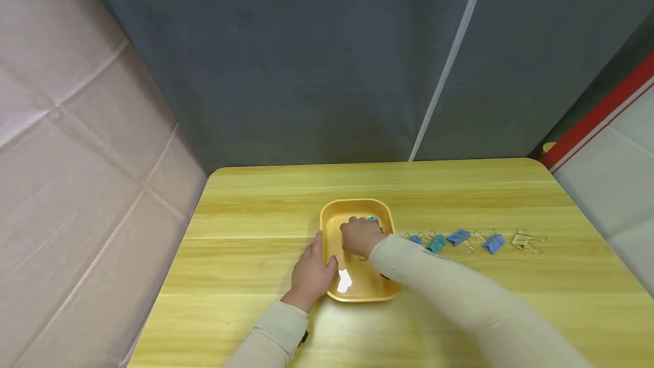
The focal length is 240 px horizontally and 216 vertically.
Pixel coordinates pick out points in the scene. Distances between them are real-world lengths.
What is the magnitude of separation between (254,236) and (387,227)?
12.94 inches

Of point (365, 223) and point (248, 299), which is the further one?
point (248, 299)

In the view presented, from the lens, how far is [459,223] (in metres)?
0.580

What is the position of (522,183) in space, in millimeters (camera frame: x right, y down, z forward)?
(526, 1, 644)

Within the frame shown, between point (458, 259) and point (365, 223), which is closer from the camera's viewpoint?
point (365, 223)

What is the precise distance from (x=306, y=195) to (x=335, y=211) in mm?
116

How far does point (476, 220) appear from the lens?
0.582 m

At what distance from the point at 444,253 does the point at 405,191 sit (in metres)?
0.202

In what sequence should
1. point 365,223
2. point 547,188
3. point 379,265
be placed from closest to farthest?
point 379,265 < point 365,223 < point 547,188

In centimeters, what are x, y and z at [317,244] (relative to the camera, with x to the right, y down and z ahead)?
(-2.1, 14.0, 48.8)

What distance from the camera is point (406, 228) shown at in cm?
57.8

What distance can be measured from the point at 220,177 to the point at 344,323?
547 millimetres

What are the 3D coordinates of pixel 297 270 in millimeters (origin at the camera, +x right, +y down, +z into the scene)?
(-60, 188, 460)

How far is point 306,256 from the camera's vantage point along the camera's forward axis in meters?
0.479

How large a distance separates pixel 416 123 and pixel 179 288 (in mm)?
700

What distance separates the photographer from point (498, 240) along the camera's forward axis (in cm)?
53.5

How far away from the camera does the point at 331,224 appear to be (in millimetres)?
583

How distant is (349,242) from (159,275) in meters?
0.451

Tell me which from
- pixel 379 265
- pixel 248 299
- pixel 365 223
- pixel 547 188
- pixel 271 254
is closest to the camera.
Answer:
pixel 379 265

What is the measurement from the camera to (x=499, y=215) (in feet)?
1.929

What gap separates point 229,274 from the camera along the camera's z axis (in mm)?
539

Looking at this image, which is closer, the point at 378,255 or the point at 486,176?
the point at 378,255

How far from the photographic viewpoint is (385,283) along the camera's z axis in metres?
0.501
